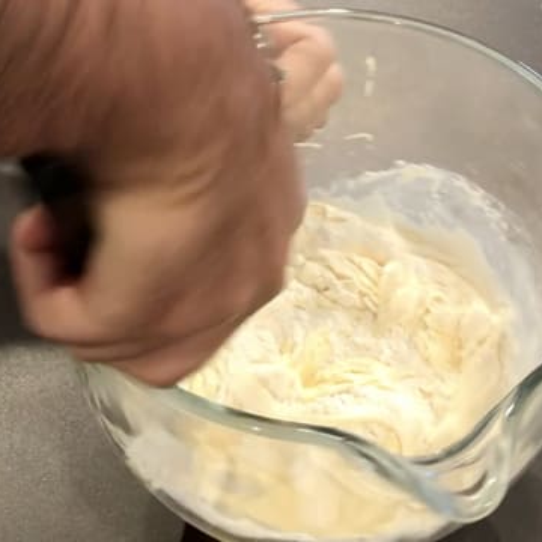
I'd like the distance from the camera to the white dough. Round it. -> 86 cm.
